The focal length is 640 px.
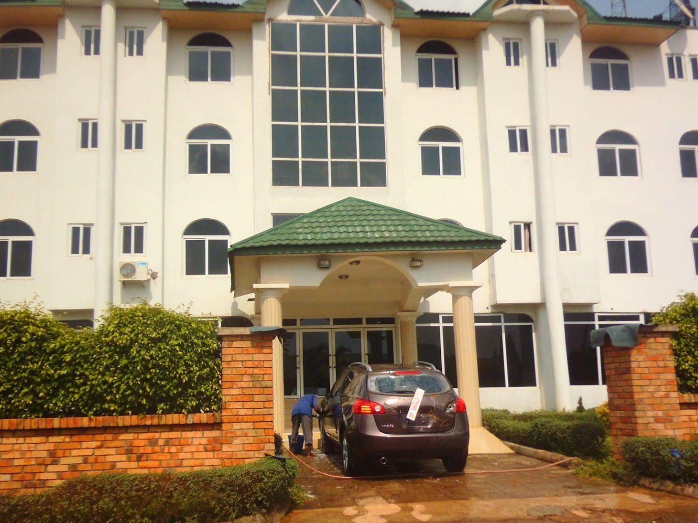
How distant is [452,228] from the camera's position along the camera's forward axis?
1323cm

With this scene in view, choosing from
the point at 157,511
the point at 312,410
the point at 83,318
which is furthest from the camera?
the point at 83,318

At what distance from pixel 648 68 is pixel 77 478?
69.1ft

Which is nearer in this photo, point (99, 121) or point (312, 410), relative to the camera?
point (312, 410)

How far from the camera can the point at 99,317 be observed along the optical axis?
52.8 feet

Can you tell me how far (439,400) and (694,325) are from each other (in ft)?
11.3

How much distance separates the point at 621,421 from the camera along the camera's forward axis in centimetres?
867

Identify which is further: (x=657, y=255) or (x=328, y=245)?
(x=657, y=255)

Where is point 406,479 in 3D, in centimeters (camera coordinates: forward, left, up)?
(908, -81, -310)

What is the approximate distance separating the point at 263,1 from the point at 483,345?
1199 centimetres

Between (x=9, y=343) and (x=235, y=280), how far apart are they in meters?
7.77

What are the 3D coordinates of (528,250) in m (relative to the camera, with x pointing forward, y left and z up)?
(19.08, -5.22, 0.33)

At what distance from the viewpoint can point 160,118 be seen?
18156 millimetres

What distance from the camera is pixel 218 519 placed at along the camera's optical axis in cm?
621

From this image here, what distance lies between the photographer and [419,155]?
19573mm

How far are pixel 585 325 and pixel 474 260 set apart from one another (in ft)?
23.9

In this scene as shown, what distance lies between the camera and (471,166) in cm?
1981

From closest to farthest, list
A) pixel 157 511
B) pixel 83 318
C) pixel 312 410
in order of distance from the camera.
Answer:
pixel 157 511, pixel 312 410, pixel 83 318

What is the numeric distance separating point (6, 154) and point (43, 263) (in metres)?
3.54

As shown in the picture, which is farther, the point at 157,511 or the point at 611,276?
the point at 611,276

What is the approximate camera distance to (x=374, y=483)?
8809 mm

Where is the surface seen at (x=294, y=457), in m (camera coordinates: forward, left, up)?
(11.33, 0.99, -3.52)

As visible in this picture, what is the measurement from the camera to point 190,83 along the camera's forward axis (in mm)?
18964
